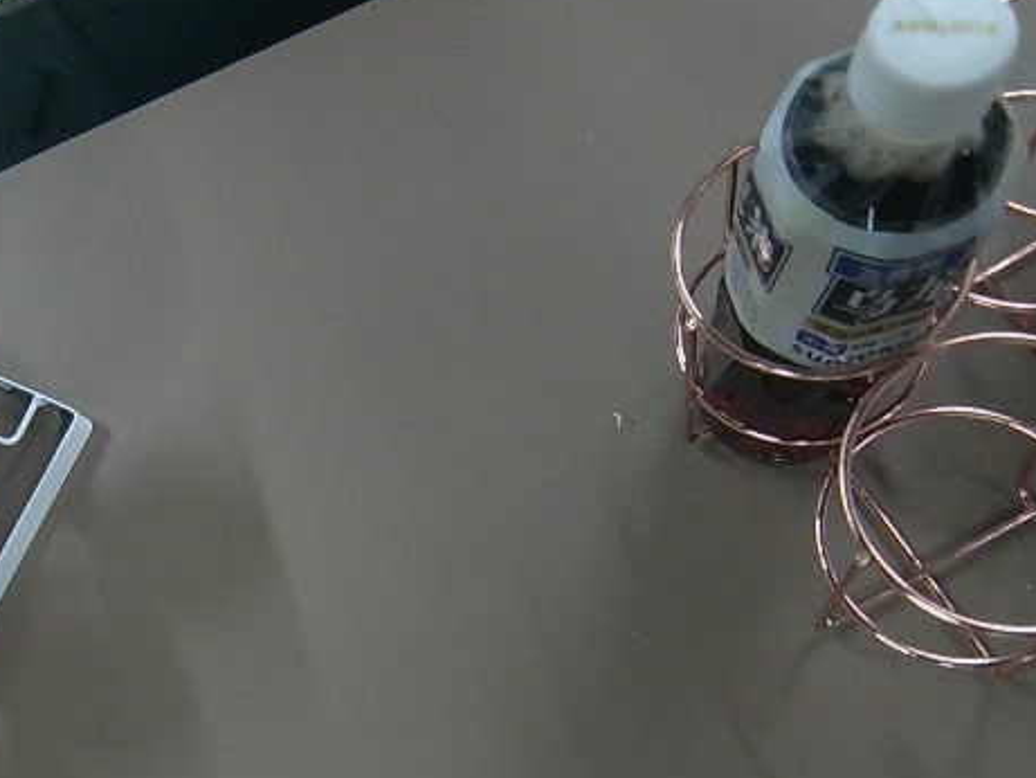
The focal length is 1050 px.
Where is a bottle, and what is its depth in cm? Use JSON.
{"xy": [888, 156], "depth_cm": 23.4}
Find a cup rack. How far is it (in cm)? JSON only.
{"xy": [1014, 372], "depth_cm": 40.0}
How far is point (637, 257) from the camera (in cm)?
45.2
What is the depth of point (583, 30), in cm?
49.2
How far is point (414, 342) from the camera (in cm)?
46.8
